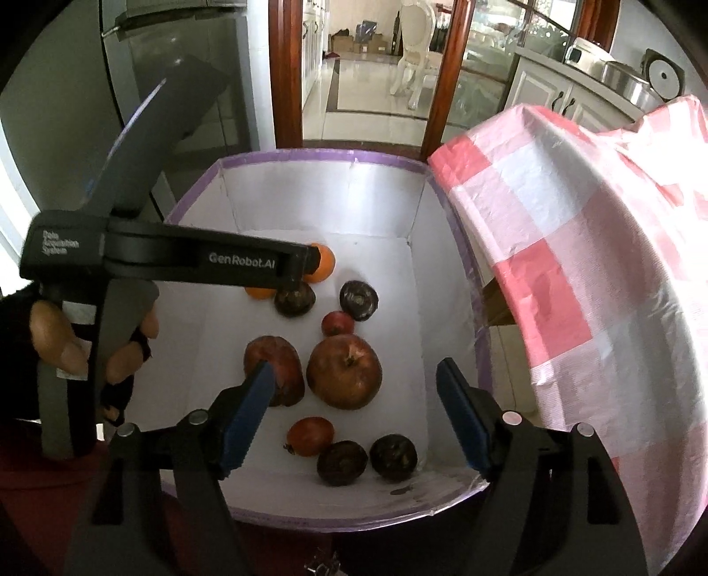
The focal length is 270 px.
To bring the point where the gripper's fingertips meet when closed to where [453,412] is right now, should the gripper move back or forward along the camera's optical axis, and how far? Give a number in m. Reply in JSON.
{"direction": "back", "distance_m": 0.042}

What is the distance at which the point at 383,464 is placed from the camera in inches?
7.98

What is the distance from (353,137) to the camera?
1.47 metres

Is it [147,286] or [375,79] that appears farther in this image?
[375,79]

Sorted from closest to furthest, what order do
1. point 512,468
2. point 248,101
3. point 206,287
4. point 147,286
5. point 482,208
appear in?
1. point 512,468
2. point 147,286
3. point 482,208
4. point 206,287
5. point 248,101

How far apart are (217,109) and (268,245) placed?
137.2 cm

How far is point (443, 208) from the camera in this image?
0.25 metres

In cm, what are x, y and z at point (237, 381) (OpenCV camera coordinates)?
(-12.0, 8.8, 24.9)

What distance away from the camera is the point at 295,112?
3.593 ft

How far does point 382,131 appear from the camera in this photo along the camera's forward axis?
5.048 ft

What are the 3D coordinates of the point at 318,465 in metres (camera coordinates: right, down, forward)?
(-0.032, 0.143, 0.196)

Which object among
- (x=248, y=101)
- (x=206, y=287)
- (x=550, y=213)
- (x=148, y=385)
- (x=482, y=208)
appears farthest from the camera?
(x=248, y=101)

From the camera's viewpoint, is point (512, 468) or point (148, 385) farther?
point (148, 385)

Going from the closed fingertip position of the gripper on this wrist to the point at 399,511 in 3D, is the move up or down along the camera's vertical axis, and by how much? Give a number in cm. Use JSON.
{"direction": "down", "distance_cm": 8.3}

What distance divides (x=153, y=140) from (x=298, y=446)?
0.761 ft

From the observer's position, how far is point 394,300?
31.4 centimetres

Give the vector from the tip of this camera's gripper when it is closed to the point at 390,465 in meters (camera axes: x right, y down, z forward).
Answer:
(0.028, 0.109, 0.071)

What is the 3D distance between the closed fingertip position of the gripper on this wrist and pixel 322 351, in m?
0.10

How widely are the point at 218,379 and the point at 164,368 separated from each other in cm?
6.1

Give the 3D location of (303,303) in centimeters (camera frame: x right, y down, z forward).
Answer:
(-5.5, 0.9, 28.1)

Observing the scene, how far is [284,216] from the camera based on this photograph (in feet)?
1.12

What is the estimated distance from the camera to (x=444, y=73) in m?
0.94

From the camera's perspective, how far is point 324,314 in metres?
0.30

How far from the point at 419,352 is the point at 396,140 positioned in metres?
1.57

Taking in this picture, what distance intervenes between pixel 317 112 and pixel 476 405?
2153mm

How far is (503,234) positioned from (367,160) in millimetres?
205
